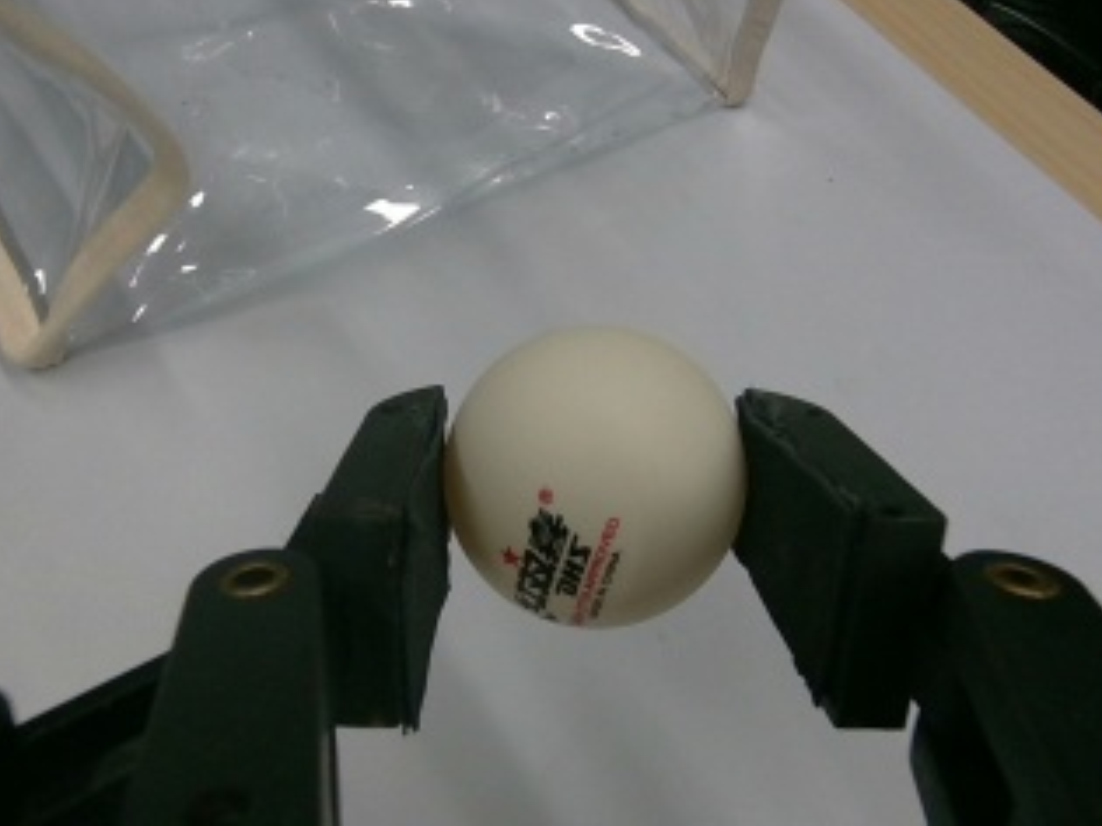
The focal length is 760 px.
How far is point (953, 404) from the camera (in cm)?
22.5
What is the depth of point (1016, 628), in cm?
5.9
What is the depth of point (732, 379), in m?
0.217
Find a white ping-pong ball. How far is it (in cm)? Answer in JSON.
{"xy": [596, 474], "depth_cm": 7.3}
